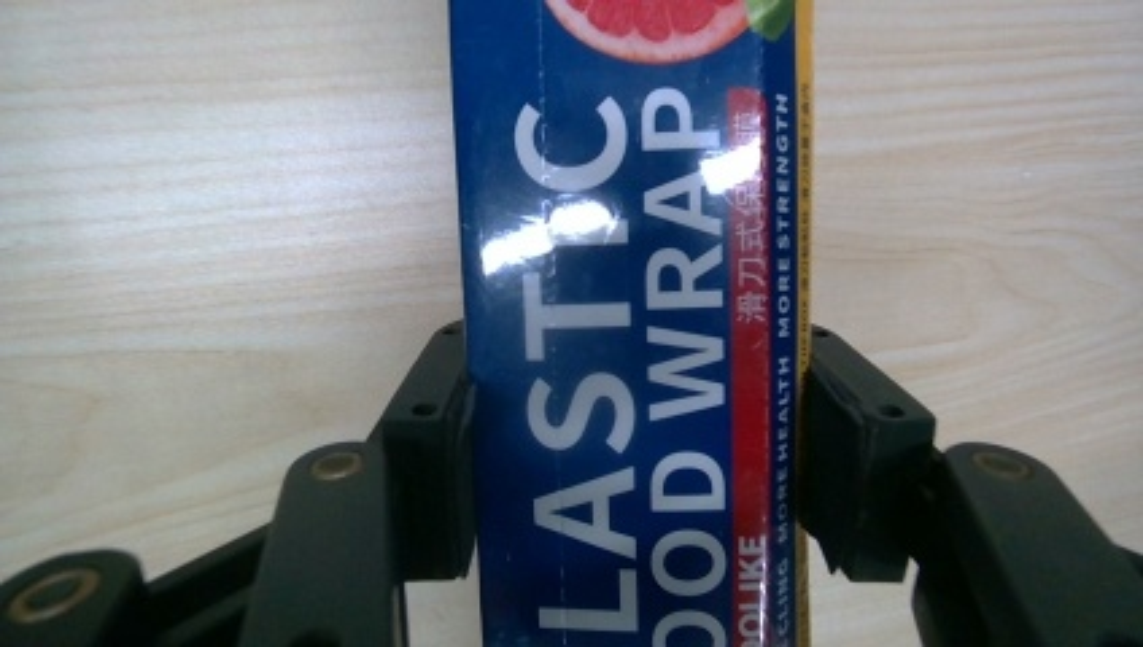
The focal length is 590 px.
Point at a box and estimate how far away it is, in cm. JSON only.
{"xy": [632, 101], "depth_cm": 7.6}
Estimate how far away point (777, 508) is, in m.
0.08
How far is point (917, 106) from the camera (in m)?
0.17
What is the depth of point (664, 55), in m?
0.07
